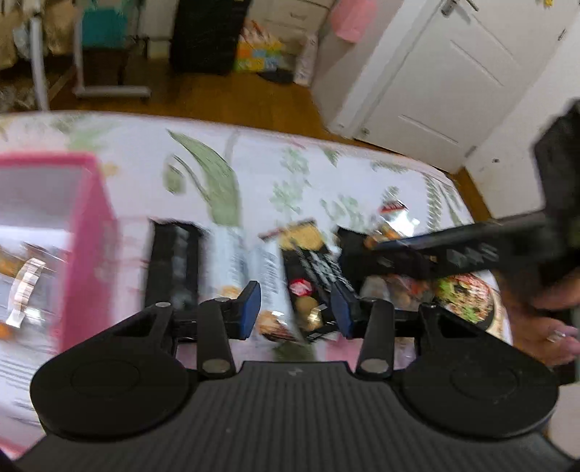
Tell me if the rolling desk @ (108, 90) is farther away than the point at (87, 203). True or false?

true

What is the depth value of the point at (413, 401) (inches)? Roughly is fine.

It's 2 inches away.

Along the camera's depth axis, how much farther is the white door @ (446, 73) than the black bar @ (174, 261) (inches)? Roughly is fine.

30 inches farther.

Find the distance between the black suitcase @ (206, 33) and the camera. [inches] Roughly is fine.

41 inches from the camera.

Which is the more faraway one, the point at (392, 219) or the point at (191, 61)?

The point at (191, 61) is further away.

